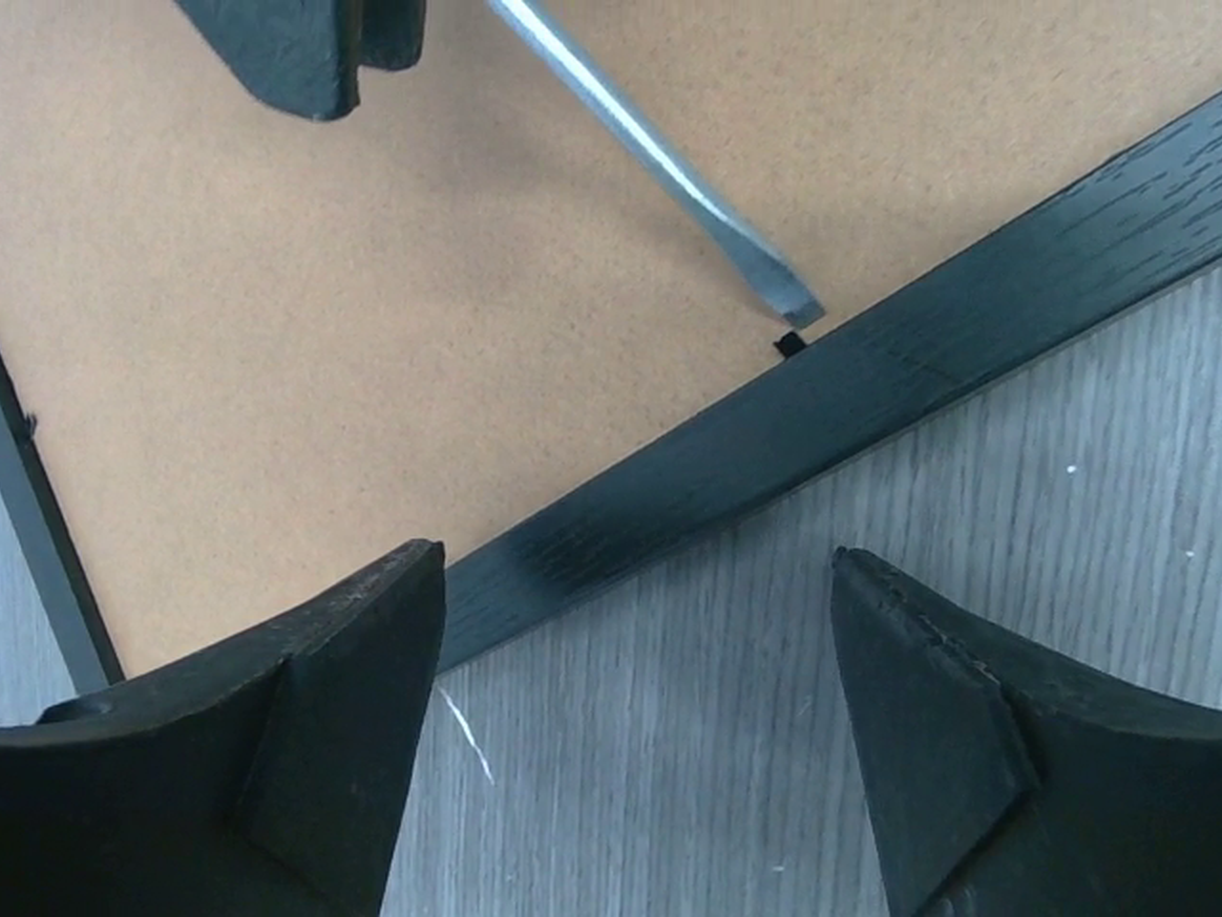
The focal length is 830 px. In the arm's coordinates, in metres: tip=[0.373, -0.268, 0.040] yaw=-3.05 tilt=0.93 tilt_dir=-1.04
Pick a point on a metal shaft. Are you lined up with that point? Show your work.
Metal shaft: pixel (755, 256)
Spot straight below the gripper: (636, 562)
Error right in the picture ≈ 0.024 m
Error up in the picture ≈ 0.052 m
Picture right, in the arm's axes = (cos(yaw), sin(yaw)) = (cos(-3.05), sin(-3.05)) = (-0.996, -0.091)
Picture up, in the arm's axes = (-sin(yaw), cos(yaw)) = (0.091, -0.996)
Move = error right × picture right + error up × picture up = 0.024 × (-0.996, -0.091) + 0.052 × (0.091, -0.996) = (-0.019, -0.054) m
Target = tip + move = (0.373, -0.268) + (-0.019, -0.054) = (0.354, -0.322) m
Distance to move = √((-0.019)² + (-0.054)²) = 0.057 m
Lined up (within 0.02 m)? 0.057 ≥ 0.02, so no
